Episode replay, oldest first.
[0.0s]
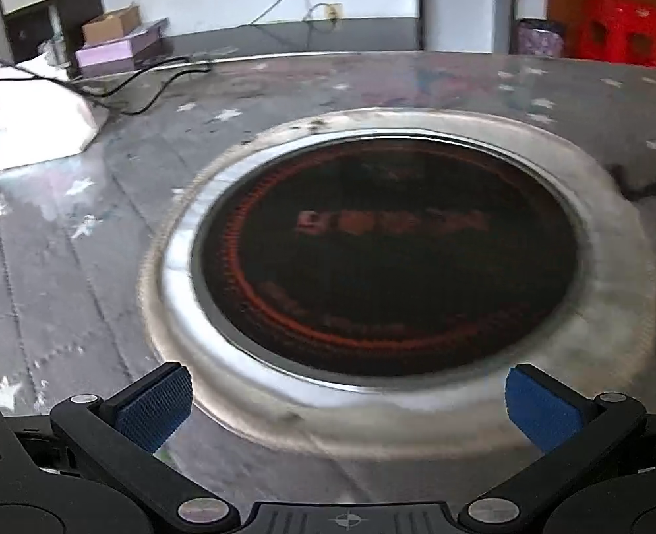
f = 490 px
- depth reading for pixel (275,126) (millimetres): 416
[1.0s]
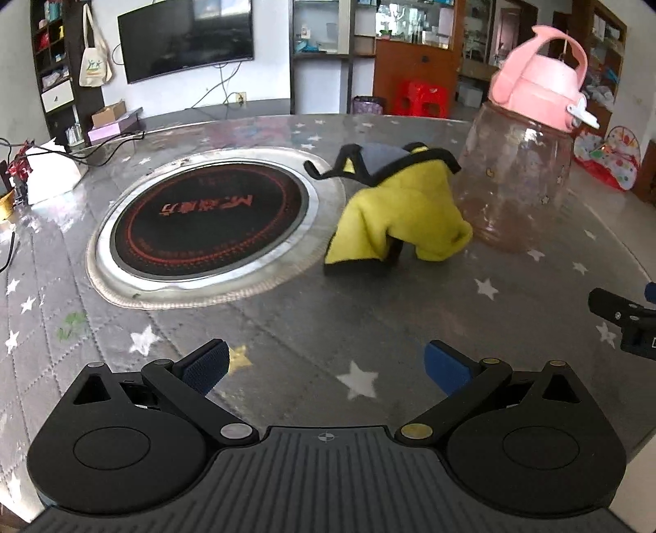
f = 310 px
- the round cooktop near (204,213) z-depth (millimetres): 326
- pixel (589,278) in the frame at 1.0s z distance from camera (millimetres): 259
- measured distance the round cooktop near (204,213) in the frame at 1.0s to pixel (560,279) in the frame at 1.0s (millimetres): 399
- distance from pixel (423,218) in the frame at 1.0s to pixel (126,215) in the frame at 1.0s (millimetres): 348
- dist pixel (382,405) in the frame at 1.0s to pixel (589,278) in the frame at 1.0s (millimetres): 295
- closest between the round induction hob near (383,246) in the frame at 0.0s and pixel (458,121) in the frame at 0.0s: round induction hob near (383,246) in the frame at 0.0s
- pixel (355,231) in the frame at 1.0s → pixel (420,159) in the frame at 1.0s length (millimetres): 76
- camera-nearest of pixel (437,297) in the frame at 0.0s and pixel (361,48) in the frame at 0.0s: pixel (437,297) in the frame at 0.0s
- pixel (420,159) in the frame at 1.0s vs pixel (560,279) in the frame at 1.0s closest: pixel (420,159) in the frame at 1.0s
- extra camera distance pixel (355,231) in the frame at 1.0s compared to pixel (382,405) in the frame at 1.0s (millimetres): 43
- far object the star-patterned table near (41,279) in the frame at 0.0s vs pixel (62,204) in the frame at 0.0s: pixel (62,204) in the frame at 0.0s
